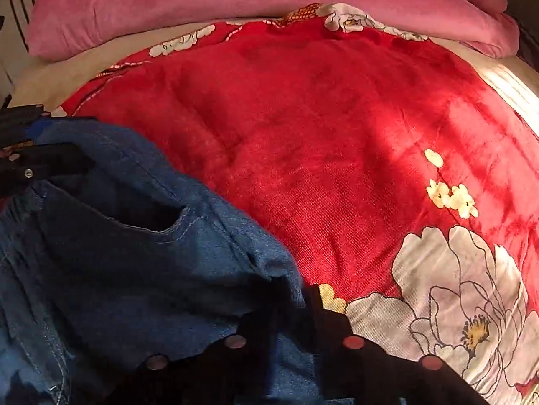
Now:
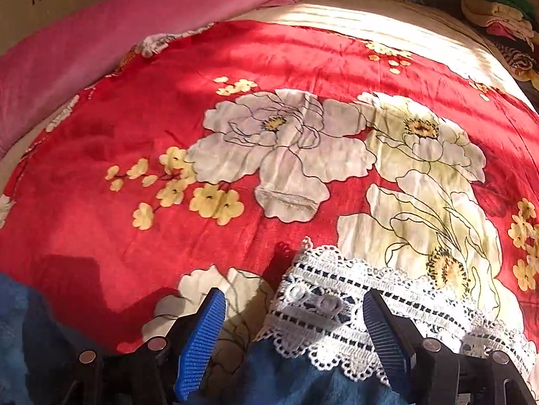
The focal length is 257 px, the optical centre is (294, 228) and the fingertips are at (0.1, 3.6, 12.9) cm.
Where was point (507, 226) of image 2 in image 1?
out of view
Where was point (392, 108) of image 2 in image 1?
out of view
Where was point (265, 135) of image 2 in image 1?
[459, 355]
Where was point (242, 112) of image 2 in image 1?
[449, 275]
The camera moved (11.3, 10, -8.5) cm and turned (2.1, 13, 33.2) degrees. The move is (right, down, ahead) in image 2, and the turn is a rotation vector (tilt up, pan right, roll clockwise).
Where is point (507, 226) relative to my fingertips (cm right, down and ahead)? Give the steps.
Same point in image 1: out of view, so can't triangulate
Depth by eye ≈ 17.9 cm
Right of the camera ≈ 20.1 cm
Down from the camera ≈ -0.2 cm
From the fingertips = (right, down, depth) - fingertips = (20.1, -0.2, 17.9) - (0.1, 3.6, 12.9) = (20.0, -3.8, 5.0) cm
Between the fingers? no
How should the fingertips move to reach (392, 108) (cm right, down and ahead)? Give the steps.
Same point in image 1: out of view, so can't triangulate
Depth by eye ≈ 24.3 cm
Right of the camera ≈ 10.7 cm
Down from the camera ≈ -13.0 cm
From the fingertips = (right, down, depth) - fingertips = (10.7, -13.0, 24.3) - (0.1, 3.6, 12.9) = (10.6, -16.6, 11.4) cm
Between the fingers? no
